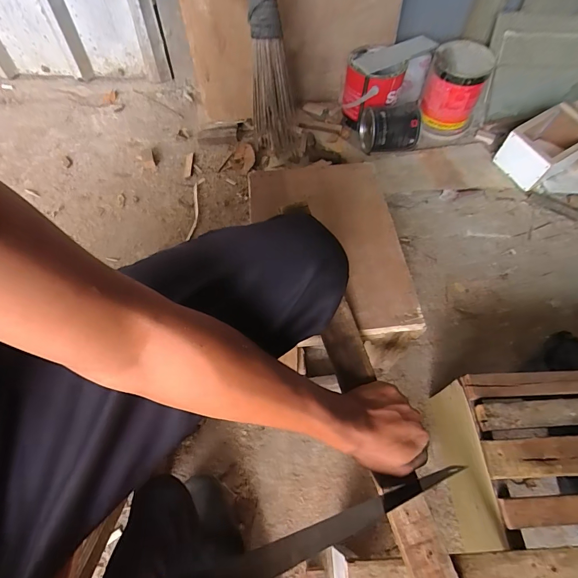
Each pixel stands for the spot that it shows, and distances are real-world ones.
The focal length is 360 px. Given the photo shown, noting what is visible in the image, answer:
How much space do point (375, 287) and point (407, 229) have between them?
0.382 metres

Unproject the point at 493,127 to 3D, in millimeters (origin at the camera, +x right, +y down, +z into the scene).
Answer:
(561, -442, 994)

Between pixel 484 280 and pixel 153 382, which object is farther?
pixel 484 280

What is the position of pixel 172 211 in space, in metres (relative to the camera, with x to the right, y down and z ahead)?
(-0.292, -0.195, 0.912)

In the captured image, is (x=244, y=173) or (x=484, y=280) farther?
(x=244, y=173)

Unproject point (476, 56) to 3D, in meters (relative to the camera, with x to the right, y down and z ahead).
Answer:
(0.508, -0.630, 0.983)

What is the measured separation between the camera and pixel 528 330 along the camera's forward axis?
2.333 feet

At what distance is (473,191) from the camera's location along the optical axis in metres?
0.911

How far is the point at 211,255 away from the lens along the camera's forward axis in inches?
14.05

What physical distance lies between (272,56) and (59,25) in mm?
674

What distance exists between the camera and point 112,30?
108.2 cm

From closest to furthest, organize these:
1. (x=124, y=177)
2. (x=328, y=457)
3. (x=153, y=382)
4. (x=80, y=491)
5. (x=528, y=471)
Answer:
(x=153, y=382)
(x=80, y=491)
(x=528, y=471)
(x=328, y=457)
(x=124, y=177)

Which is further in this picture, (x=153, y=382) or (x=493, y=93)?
(x=493, y=93)

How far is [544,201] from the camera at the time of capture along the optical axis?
2.934ft

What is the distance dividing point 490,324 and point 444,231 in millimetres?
243

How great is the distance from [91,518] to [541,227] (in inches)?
39.37

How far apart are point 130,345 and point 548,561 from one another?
49.4 centimetres

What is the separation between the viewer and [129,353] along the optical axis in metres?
0.237

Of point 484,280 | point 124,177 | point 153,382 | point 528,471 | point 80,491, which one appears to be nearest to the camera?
point 153,382

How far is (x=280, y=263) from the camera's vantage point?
339mm

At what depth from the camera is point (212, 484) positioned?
1.912 ft

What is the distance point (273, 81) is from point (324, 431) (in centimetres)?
88.0

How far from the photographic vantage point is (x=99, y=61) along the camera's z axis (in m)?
1.133
